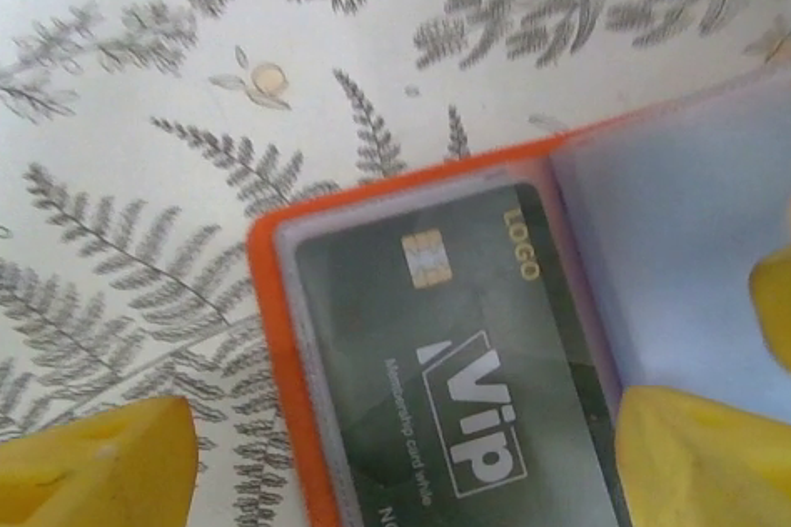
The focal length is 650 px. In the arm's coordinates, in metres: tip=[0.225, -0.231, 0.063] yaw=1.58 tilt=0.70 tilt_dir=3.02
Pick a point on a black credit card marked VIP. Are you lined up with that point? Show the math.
Black credit card marked VIP: at (474, 404)
Where the gripper would land if lowered vertically: (385, 401)
Error right in the image ≈ 0.018 m
Error up in the image ≈ -0.001 m
Image right, in the arm's axes = (cos(yaw), sin(yaw)) = (cos(1.58), sin(1.58)) = (-0.009, 1.000)
Image up, in the arm's axes = (-sin(yaw), cos(yaw)) = (-1.000, -0.009)
Move = error right × image right + error up × image up = 0.018 × (-0.009, 1.000) + (-0.001) × (-1.000, -0.009) = (0.001, 0.018) m
New position = tip + move = (0.225, -0.231) + (0.001, 0.018) = (0.226, -0.213) m
Length of the move = √(0.001² + 0.018²) = 0.018 m
Lined up (within 0.02 m)? 0.018 < 0.02, so yes
